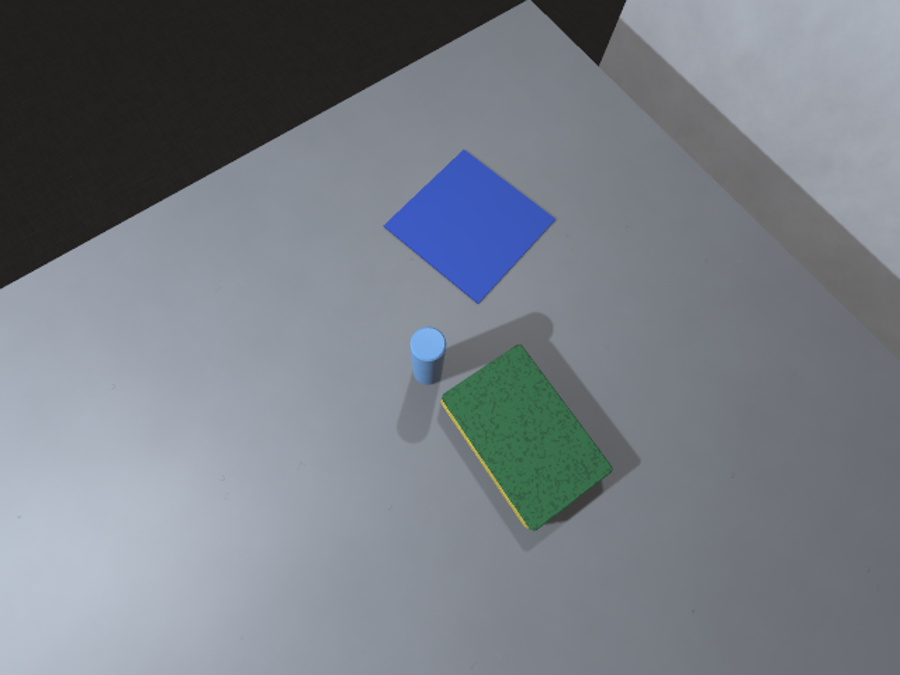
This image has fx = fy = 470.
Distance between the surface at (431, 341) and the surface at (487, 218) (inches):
6.1
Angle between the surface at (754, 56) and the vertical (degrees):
0
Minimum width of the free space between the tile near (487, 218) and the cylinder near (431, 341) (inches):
2.2
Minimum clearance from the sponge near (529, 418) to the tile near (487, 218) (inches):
1.9
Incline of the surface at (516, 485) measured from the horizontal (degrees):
0
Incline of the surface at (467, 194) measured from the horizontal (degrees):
0
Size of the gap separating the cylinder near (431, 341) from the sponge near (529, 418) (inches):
0.5
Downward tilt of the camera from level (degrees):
73
